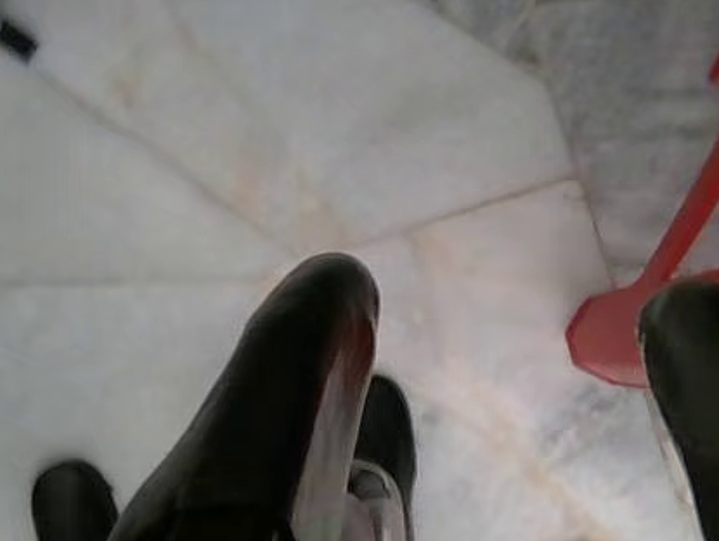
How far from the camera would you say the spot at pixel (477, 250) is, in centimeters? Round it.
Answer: 63 cm
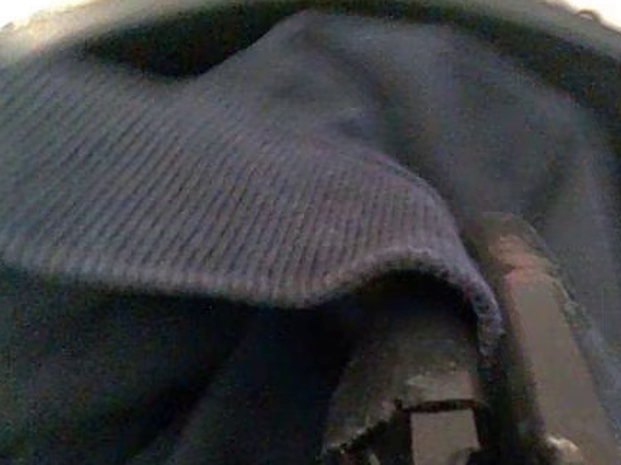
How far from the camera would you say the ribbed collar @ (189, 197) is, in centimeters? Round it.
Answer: 6 cm
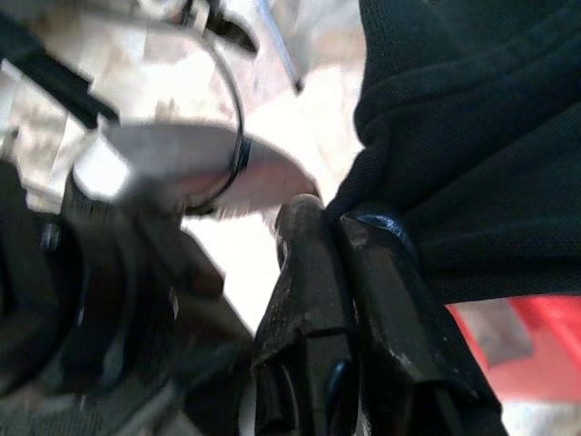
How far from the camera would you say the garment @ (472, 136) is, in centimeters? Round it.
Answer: 9 cm
